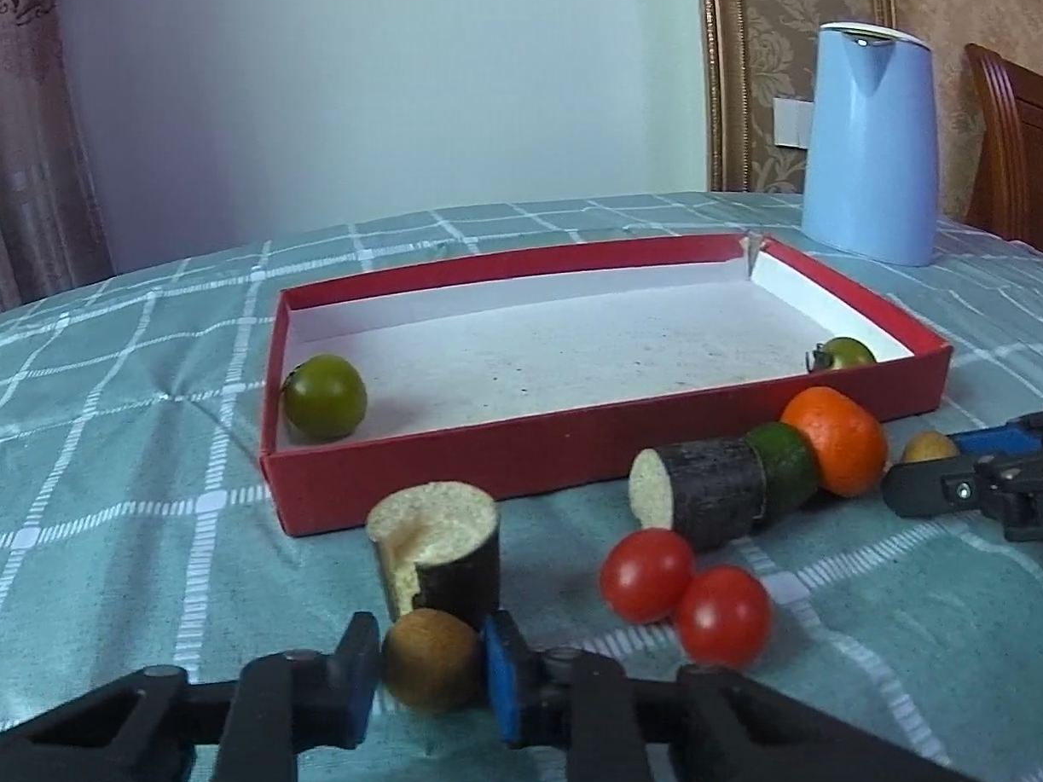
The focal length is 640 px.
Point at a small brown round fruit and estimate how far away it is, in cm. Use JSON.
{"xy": [432, 659], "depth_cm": 13.9}
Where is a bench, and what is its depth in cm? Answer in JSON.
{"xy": [24, 478], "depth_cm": 27.6}
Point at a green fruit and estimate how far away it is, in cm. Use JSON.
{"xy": [326, 396], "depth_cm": 25.6}
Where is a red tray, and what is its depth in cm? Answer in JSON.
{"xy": [587, 466], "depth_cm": 22.1}
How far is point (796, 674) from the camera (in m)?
0.146
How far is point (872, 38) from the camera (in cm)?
36.3
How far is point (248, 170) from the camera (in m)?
1.121
